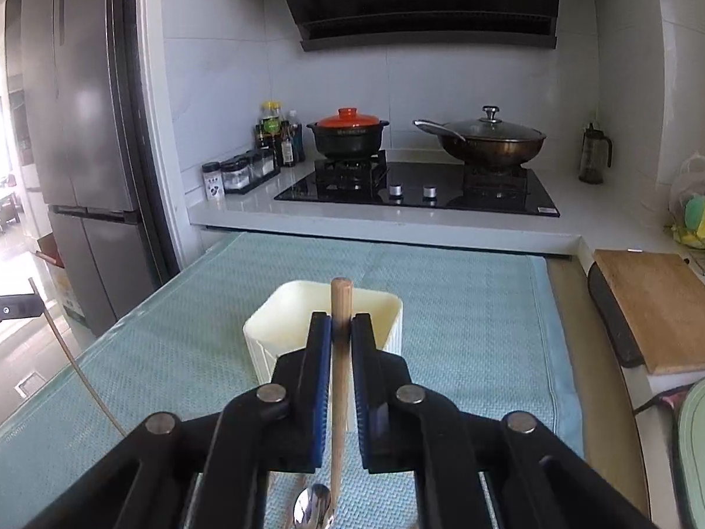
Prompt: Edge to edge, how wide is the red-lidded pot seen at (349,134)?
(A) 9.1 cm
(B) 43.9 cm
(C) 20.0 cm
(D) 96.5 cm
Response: C

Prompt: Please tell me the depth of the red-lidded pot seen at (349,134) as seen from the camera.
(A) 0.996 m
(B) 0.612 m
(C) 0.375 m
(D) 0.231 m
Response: A

